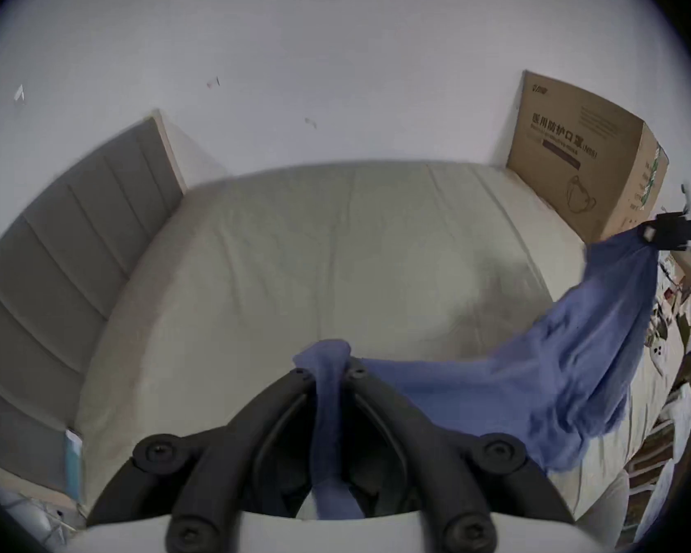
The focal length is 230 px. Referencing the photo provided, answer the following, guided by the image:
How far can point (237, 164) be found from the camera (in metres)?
0.79

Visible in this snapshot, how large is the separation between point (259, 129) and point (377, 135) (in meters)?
0.45

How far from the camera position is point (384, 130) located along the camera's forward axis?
0.77m

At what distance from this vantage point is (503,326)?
0.36m

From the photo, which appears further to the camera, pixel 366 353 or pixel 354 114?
pixel 354 114

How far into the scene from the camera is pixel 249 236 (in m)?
0.55

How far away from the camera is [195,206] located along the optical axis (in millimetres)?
688

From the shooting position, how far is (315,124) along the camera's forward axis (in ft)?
2.37

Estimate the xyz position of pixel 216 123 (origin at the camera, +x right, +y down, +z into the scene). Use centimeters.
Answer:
(-47.2, -56.5, 64.9)

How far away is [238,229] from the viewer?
57.1 cm

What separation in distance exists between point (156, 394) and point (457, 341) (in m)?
0.52

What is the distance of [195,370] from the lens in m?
0.32

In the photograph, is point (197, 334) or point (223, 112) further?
point (223, 112)

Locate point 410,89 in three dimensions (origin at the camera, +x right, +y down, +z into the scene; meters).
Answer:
(0.251, -0.670, 0.645)

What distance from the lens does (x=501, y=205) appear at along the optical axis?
2.071ft

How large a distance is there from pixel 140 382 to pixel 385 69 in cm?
109.5

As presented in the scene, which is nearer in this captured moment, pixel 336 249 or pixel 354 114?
pixel 336 249

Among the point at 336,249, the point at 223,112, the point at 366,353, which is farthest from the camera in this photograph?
the point at 223,112

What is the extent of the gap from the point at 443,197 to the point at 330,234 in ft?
1.24

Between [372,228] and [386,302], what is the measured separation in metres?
0.21

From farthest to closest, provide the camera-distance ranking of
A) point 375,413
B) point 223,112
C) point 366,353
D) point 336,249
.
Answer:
point 223,112 > point 336,249 > point 366,353 > point 375,413

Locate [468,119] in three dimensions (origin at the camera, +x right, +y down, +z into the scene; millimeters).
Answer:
(522, -632, 734)

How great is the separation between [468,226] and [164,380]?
75.5 centimetres
